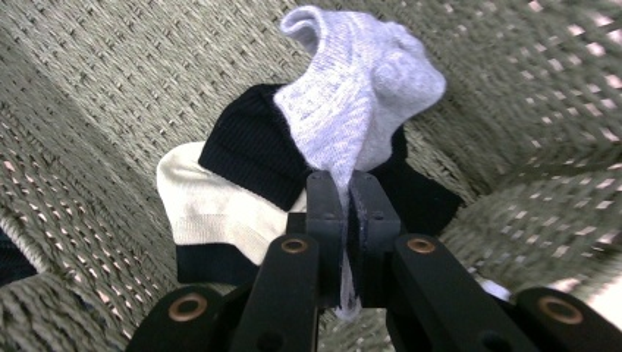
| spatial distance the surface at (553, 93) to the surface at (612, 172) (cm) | 4.4 |
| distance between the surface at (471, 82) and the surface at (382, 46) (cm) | 11.0 |
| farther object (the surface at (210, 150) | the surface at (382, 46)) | surface at (210, 150) |
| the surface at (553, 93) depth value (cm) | 15.1 |
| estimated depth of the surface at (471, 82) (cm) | 20.6 |
